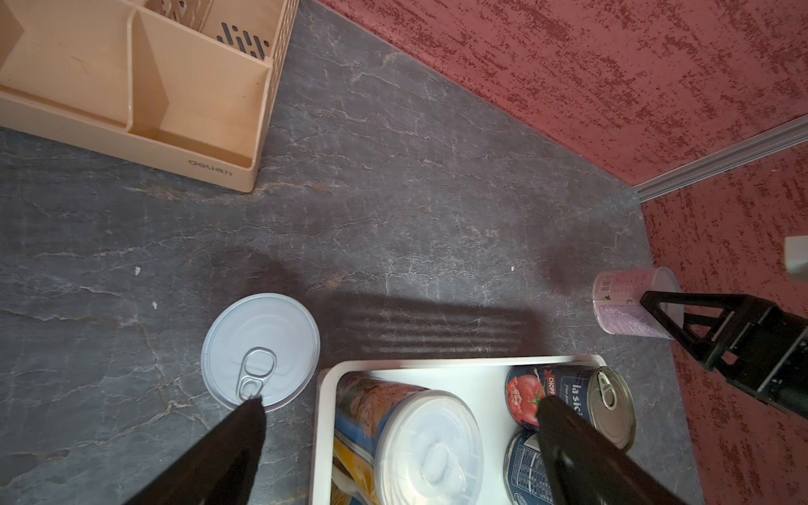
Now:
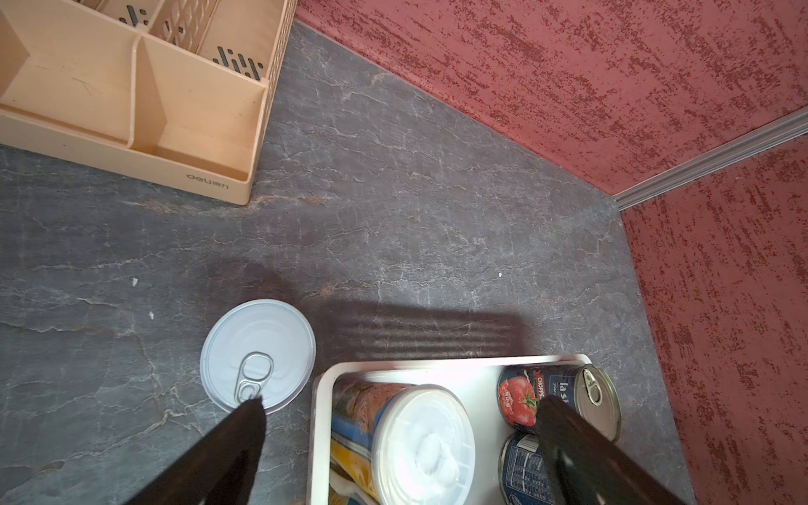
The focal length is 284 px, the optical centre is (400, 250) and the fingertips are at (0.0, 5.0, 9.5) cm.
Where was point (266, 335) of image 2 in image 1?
[269, 330]
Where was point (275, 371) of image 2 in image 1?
[278, 367]
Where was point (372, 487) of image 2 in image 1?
[374, 495]
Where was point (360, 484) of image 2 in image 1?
[362, 488]
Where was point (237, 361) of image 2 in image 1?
[240, 357]
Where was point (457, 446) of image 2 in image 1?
[465, 456]
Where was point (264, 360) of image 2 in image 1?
[266, 356]
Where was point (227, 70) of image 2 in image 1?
[229, 49]
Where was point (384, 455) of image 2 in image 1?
[388, 466]
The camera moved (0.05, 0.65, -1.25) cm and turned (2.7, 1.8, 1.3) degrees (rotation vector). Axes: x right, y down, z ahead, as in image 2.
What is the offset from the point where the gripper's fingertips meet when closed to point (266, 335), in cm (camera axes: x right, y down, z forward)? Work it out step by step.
Match in image 1: (269, 330)
Lens distortion: small
Without the rotation = (269, 330) rotated by (-2.7, -1.8, -1.3) degrees = (258, 349)
Parallax in y = 349 − 335 = 14 px
Pixels from centre = 349 − 250 = 99 px
Depth = (focal length × move down − pixels from centre × move ahead) ÷ parallax = (284 × 0.65 − 99 × (-1.25)) ÷ 14 = (184.6 − (-123.75)) ÷ 14 = 308.35 ÷ 14 = 22.0 cm
Right of the camera ≈ -10.5 cm
Down from the camera ≈ 6.2 cm
Offset = (right, down, depth) − fingertips = (-10.5, 6.2, 22.0) − (0.0, 5.0, 9.5) = (-10.5, 1.2, 12.5) cm
Between the fingers? no
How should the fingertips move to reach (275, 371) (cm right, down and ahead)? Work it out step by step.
Match in image 1: (278, 367)
Lens distortion: small
Without the rotation = (278, 367) rotated by (-2.7, -1.8, -1.3) degrees = (267, 388)
Parallax in y = 388 − 371 = 17 px
Pixels from centre = 388 − 250 = 138 px
Depth = (focal length × move down − pixels from centre × move ahead) ÷ parallax = (284 × 0.65 − 138 × (-1.25)) ÷ 17 = (184.6 − (-172.5)) ÷ 17 = 357.1 ÷ 17 = 21.0 cm
Right of the camera ≈ -9.3 cm
Down from the camera ≈ 8.4 cm
Offset = (right, down, depth) − fingertips = (-9.3, 8.4, 21.0) − (0.0, 5.0, 9.5) = (-9.3, 3.4, 11.5) cm
Between the fingers? no
